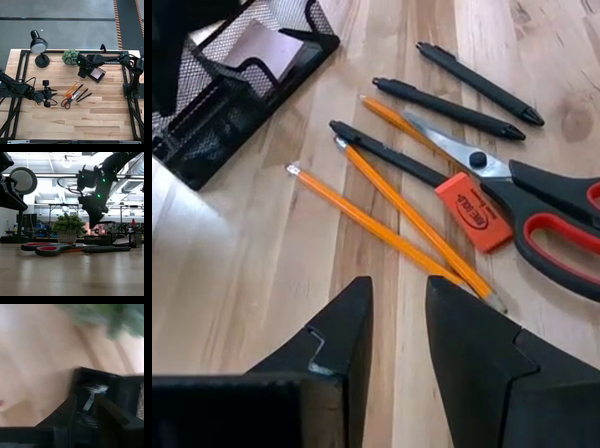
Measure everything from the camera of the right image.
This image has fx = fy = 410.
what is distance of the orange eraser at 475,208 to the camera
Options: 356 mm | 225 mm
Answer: 225 mm
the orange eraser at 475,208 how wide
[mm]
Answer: 19 mm
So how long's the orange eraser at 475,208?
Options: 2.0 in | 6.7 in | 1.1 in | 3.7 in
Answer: 2.0 in
